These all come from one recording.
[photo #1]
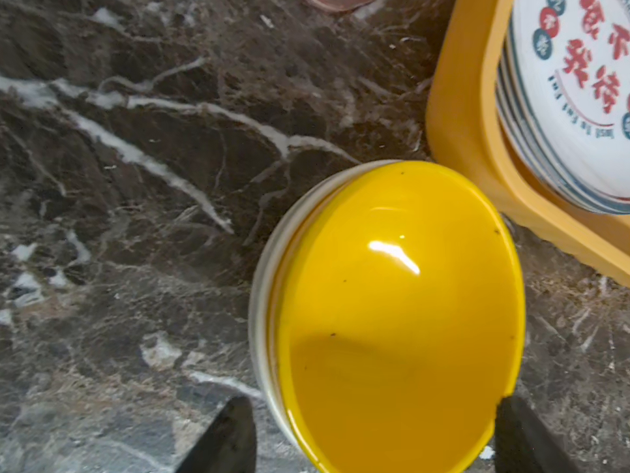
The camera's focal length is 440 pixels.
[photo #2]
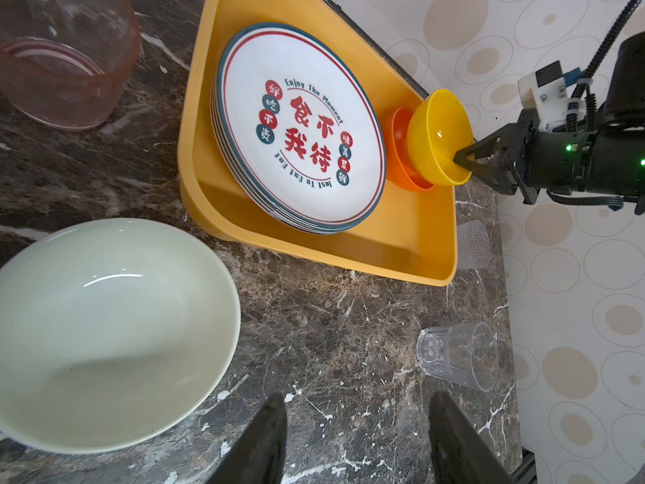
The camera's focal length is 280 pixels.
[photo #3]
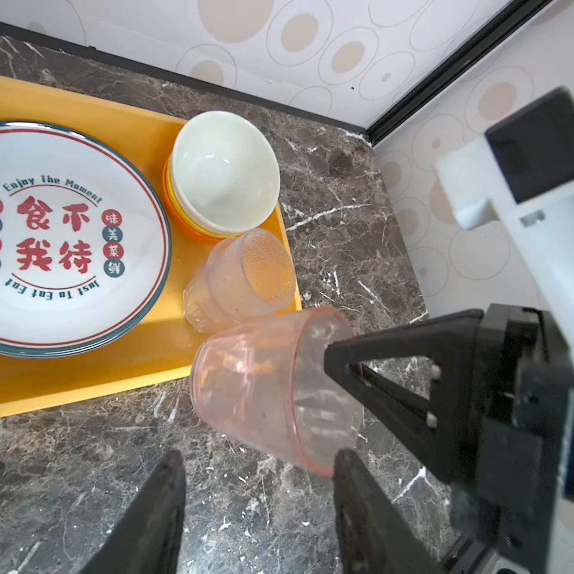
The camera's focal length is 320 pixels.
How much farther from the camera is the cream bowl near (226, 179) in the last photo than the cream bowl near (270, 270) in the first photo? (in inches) 8.7 inches
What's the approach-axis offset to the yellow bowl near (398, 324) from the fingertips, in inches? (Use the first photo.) roughly 3.6 inches
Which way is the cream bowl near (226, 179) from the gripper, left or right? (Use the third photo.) left
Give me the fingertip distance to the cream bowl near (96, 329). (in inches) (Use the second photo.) roughly 7.7 inches
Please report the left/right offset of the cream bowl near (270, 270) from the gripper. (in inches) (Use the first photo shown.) left by 1.3 inches
